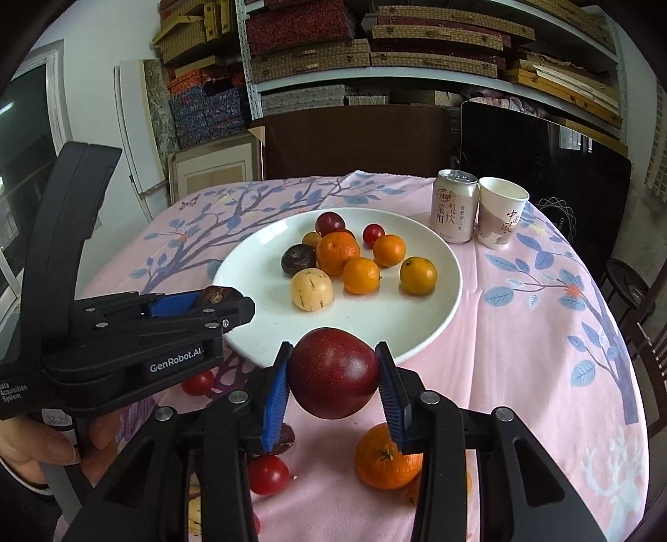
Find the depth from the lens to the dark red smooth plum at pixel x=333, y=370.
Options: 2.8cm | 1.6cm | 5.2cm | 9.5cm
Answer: 9.5cm
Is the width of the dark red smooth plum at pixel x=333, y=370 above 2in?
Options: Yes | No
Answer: No
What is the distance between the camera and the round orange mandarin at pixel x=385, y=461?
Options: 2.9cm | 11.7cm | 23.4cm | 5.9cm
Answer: 11.7cm
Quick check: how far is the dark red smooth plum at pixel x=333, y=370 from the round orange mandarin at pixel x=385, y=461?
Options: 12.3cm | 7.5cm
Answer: 7.5cm
